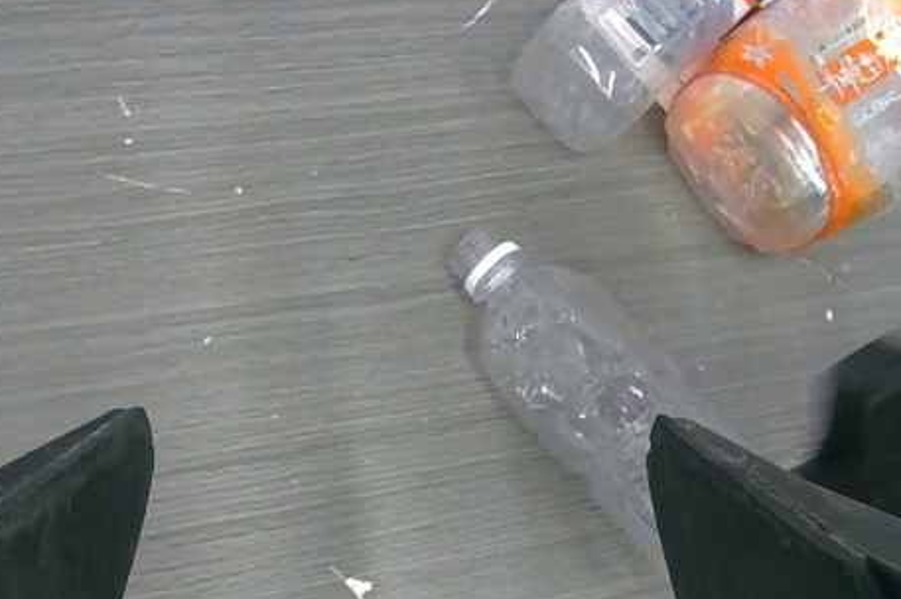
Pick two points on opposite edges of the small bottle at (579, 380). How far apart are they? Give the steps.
True size: about 7.0 cm
Endpoints: (528, 427), (639, 326)
Size in pixels = sqrt((639 - 528)^2 + (427 - 326)^2) = 150 px
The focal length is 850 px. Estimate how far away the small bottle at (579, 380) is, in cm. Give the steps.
Depth = focal length * true size / size in pixels = 850 * 7.0 / 150 = 39.7 cm
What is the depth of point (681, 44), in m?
0.39
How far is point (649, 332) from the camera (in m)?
0.42
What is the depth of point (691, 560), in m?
0.13
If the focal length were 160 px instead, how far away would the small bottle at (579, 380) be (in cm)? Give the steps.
Depth = focal length * true size / size in pixels = 160 * 7.0 / 150 = 7.5 cm
